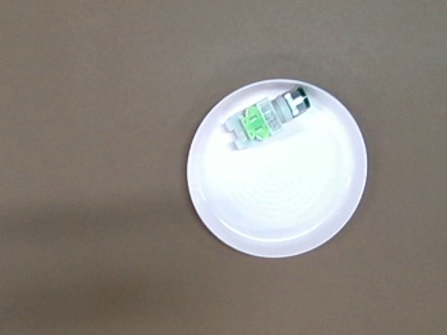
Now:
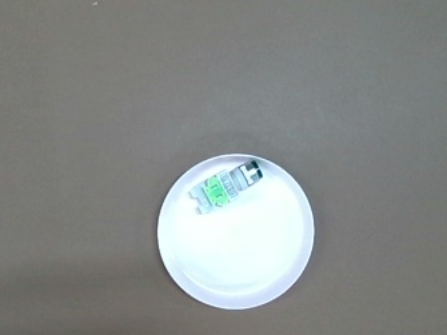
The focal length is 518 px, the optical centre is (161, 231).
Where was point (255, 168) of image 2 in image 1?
[302, 96]
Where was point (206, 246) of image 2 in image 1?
[241, 186]
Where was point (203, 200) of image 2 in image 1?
[240, 134]
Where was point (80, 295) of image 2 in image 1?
[100, 240]
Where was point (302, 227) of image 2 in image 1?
[352, 166]
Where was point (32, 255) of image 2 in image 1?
[47, 195]
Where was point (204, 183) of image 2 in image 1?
[242, 113]
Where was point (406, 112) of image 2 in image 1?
out of view
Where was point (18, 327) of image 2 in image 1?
[32, 274]
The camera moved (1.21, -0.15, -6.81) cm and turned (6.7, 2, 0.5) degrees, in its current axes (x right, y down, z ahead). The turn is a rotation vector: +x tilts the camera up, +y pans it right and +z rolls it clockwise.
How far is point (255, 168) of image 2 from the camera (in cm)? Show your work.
In image 1: (302, 96)
Lens distortion: small
Corrected for the turn = (302, 96) rotated by (-6.7, -2, -0.5) degrees = (279, 159)
Disparity in x = 279 - 255 = 24 px
Pixels from centre = 279 - 161 = 118 px
Depth = (focal length * move right - pixels from centre * move ahead) / disparity = (518 * 1.21 - 118 * (-6.81)) / 24 = (626.78 - (-803.58)) / 24 = 1430.36 / 24 = 59.6 cm
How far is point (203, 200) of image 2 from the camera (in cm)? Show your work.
In image 1: (240, 134)
Lens distortion: small
Corrected for the turn = (240, 134) rotated by (-6.7, -2, -0.5) degrees = (220, 195)
Disparity in x = 220 - 203 = 17 px
Pixels from centre = 220 - 161 = 59 px
Depth = (focal length * move right - pixels from centre * move ahead) / disparity = (518 * 1.21 - 59 * (-6.81)) / 17 = (626.78 - (-401.79)) / 17 = 1028.57 / 17 = 60.5 cm
